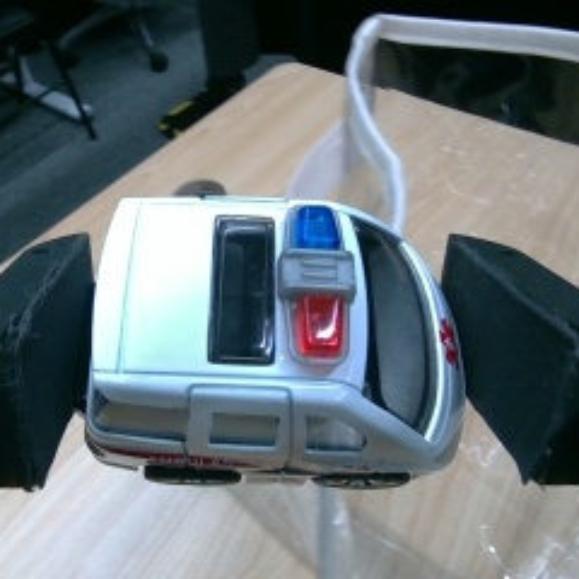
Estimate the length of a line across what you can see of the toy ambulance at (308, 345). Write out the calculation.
Actual size ≈ 6.0 cm
Endpoints: (93, 333), (459, 354)
Size in the image = √((459 - 93)² + (354 - 333)²) = 367 px
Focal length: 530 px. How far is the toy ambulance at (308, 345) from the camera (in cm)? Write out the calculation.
Distance = focal length · actual size / size in the image = 530 · 6.0 / 367 = 8.7 cm
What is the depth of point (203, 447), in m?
0.08
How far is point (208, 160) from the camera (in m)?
0.52
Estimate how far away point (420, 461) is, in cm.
8.1
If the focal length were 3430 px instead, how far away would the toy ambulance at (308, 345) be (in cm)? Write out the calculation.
Distance = focal length · actual size / size in the image = 3430 · 6.0 / 367 = 56.1 cm
